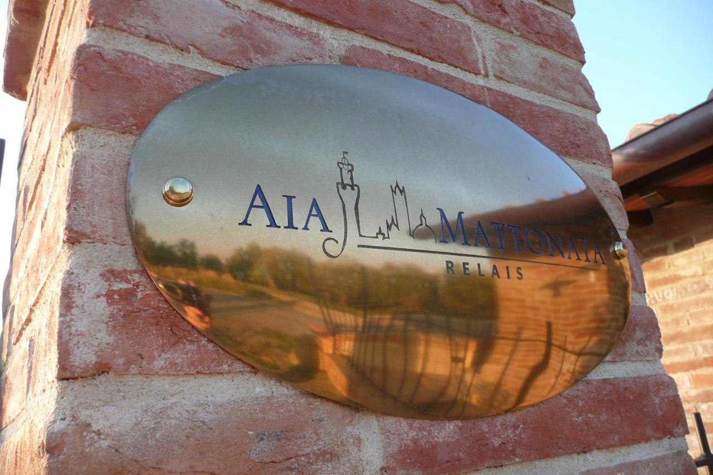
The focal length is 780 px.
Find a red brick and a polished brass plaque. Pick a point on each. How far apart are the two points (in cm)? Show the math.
Red brick: pixel (206, 436), depth ≈ 47.2 cm
Polished brass plaque: pixel (376, 239), depth ≈ 55.0 cm
Offset in the image plane ≈ 15.8 cm
Depth offset = 55.0 - 47.2 = 7.8 cm
Total distance = √(offset in the image plane² + depth offset²) = √(15.8² + 7.8²) = 17.6 cm
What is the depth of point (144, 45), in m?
0.535
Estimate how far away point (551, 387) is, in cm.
61.3
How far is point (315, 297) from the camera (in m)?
0.512
